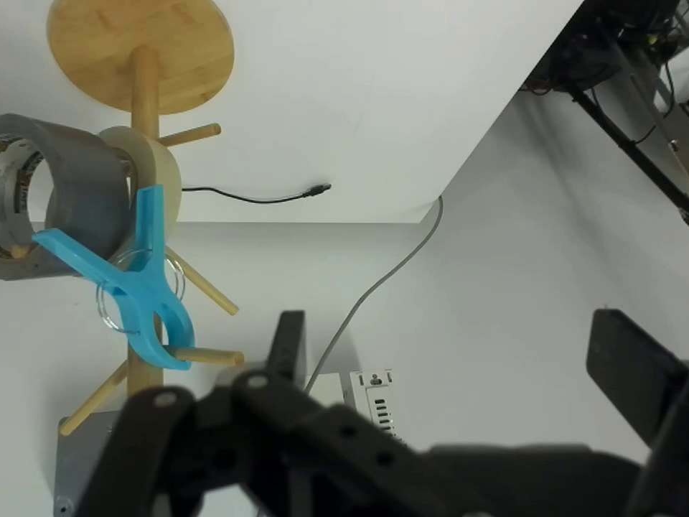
1. is the spot at pixel x=626, y=39 nearer to camera compared to the spot at pixel x=463, y=101
(Y/N)
N
2. Which one's further back, the blue peg seen at x=143, y=289 or the wooden stand seen at x=145, y=90? Reply in plain English.
Out of the blue peg seen at x=143, y=289 and the wooden stand seen at x=145, y=90, the one further from the camera is the wooden stand.
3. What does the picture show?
A wooden stand with pegs holds rolls of tape and a blue plastic clip, with white surfaces and cables around it and a black gripper in the foreground.
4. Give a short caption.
Tape rolls and a blue clip on a wooden stand
